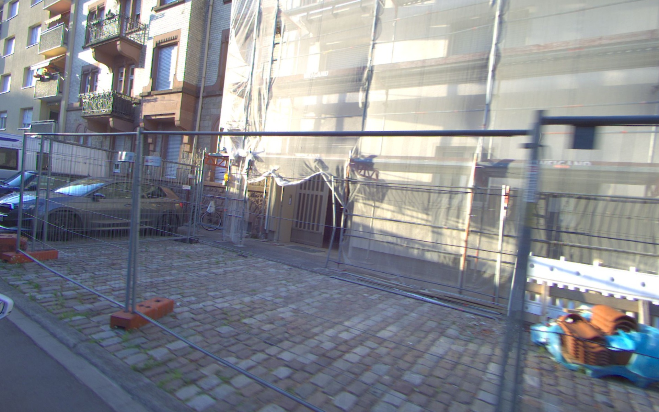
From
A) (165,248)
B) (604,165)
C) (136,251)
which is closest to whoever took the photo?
(604,165)

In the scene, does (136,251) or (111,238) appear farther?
(111,238)

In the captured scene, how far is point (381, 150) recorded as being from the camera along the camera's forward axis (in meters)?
8.57

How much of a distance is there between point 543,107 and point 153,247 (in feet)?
26.8

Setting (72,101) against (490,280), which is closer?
(490,280)

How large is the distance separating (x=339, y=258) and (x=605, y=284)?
5622mm

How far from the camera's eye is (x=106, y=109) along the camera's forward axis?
1532 centimetres

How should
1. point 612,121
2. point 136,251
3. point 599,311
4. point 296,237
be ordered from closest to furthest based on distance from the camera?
point 612,121
point 599,311
point 136,251
point 296,237

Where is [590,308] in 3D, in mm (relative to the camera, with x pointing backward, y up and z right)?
(-4246, -1125, 3251)

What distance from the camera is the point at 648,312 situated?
4.45 meters

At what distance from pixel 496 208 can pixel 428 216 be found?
150 cm

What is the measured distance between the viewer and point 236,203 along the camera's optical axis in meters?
9.28

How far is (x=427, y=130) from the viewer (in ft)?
6.29

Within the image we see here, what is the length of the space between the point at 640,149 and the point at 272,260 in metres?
7.48

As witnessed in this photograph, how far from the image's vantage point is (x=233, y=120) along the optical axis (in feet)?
32.8

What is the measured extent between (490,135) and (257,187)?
32.8ft

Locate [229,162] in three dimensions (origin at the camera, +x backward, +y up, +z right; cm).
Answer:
(-1063, 160, -320)

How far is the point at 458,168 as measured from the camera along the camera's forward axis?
674 centimetres

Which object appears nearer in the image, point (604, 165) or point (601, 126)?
point (601, 126)

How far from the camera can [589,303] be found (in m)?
4.86

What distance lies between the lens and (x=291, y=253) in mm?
8898

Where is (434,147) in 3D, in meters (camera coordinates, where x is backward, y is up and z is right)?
(-8.17, 1.57, 2.50)

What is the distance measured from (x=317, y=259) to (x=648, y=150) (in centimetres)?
686
